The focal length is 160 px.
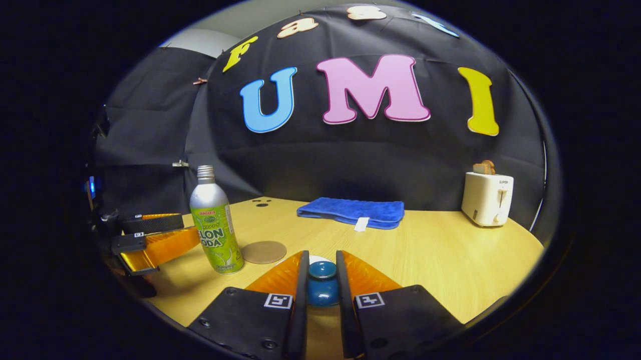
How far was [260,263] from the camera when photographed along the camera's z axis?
9.33 inches

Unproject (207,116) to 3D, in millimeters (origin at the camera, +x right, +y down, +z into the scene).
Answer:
(-822, -553, 824)

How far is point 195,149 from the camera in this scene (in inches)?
31.97

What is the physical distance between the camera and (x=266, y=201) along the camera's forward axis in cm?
75.8

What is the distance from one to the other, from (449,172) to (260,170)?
2.769 ft

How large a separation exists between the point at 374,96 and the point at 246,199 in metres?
0.92

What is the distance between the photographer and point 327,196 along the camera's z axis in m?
0.67

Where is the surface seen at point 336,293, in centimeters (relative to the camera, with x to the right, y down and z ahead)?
(0.9, 8.3, 8.4)

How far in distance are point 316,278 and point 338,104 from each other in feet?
1.90

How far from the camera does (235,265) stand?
0.646 feet

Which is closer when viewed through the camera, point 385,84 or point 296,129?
point 385,84

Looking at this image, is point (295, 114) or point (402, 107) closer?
point (402, 107)

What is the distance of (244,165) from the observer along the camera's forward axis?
2.738ft

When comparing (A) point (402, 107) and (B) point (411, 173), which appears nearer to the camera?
(A) point (402, 107)

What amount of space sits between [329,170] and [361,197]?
171 mm

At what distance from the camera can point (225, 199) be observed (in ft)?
0.62

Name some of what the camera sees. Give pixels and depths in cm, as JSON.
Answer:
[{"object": "blue teacup lid", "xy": [322, 287], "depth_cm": 9.0}, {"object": "round coaster", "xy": [264, 251], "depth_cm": 28.0}]

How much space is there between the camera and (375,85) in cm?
42.4
